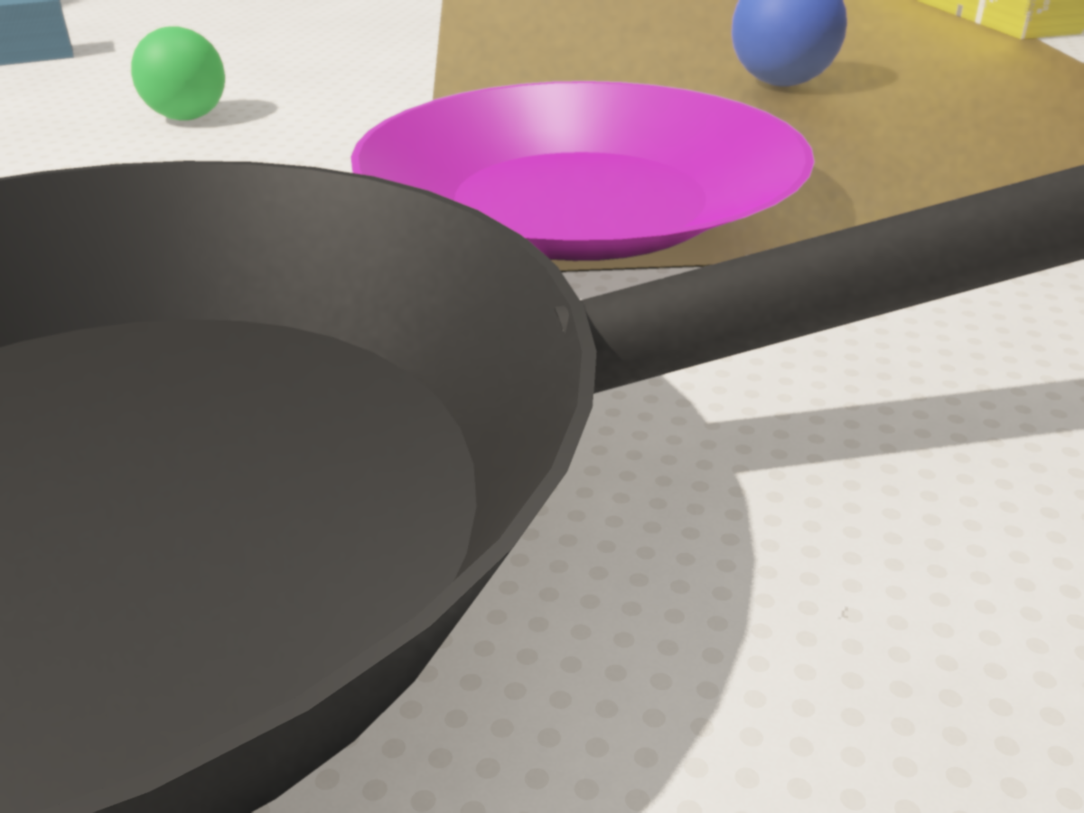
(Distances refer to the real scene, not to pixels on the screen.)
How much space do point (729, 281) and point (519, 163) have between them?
0.697 feet

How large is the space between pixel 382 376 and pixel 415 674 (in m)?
0.12

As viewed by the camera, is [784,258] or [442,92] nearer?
[784,258]

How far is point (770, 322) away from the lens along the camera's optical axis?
0.737ft

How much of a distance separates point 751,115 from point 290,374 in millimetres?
229

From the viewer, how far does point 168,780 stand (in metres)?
0.12

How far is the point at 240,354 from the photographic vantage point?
29.0 centimetres

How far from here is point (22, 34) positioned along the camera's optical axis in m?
0.57

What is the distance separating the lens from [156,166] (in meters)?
0.30

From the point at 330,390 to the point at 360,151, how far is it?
136 millimetres

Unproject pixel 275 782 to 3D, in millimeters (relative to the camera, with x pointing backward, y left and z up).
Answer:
(-160, 43, -60)

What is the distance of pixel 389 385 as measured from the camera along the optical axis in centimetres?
27.5

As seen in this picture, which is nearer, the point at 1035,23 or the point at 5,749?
the point at 5,749

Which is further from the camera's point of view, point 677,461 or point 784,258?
point 677,461

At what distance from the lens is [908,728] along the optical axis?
0.600ft

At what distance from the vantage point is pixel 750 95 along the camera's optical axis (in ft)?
1.66

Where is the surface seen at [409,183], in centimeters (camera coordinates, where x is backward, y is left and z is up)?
(-37.6, 5.0, 8.4)
